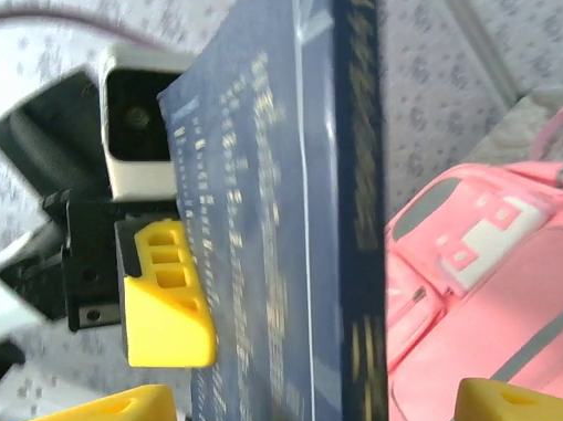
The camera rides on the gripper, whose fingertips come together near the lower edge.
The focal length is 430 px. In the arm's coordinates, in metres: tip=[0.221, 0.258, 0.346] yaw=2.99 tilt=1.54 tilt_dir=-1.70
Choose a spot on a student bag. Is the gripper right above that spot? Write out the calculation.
Student bag: at (530, 305)
Going straight down, the gripper lands at: (315, 402)
Offset right in the image ~ 0.056 m
Offset up in the image ~ 0.211 m
Image right, in the arm's axes = (cos(yaw), sin(yaw)) = (cos(2.99), sin(2.99)) = (-0.989, 0.151)
Image up, in the arm's axes = (-sin(yaw), cos(yaw)) = (-0.151, -0.989)
Move = offset right * image right + offset up * image up = 0.056 * (-0.989, 0.151) + 0.211 * (-0.151, -0.989) = (-0.087, -0.200) m
New position = tip + move = (0.221, 0.258) + (-0.087, -0.200) = (0.134, 0.058) m
Length of the move = sqrt((-0.087)**2 + (-0.200)**2) = 0.218 m
Lined up (within 0.02 m)? 0.218 >= 0.02, so no
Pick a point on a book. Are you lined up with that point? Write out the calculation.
Book: at (287, 250)
Going straight down, the gripper lands at: (315, 402)
Offset right in the image ~ 0.019 m (measured parallel to the ground, though from here the point appears left of the landing spot)
Offset up in the image ~ 0.000 m
Image right, in the arm's axes = (cos(yaw), sin(yaw)) = (cos(2.99), sin(2.99)) = (-0.989, 0.151)
Image up, in the arm's axes = (-sin(yaw), cos(yaw)) = (-0.151, -0.989)
Move = offset right * image right + offset up * image up = 0.019 * (-0.989, 0.151) + 0.000 * (-0.151, -0.989) = (-0.019, 0.003) m
New position = tip + move = (0.221, 0.258) + (-0.019, 0.003) = (0.202, 0.261) m
Length of the move = sqrt((-0.019)**2 + 0.003**2) = 0.019 m
Lined up (within 0.02 m)? 0.019 < 0.02, so yes
